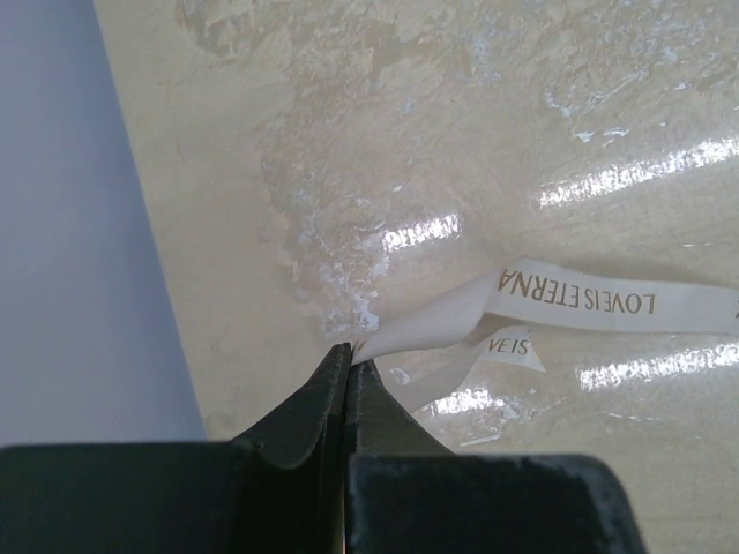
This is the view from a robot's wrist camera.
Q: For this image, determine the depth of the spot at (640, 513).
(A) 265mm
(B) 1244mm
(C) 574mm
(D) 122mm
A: A
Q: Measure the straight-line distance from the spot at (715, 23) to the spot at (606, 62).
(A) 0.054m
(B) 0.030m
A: A
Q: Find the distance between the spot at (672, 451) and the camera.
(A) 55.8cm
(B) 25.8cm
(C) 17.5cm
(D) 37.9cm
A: B
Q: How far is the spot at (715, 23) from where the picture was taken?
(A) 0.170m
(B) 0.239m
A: B
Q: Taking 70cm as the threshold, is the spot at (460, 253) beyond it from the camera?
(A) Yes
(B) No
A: B
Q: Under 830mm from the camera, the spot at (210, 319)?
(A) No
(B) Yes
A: B
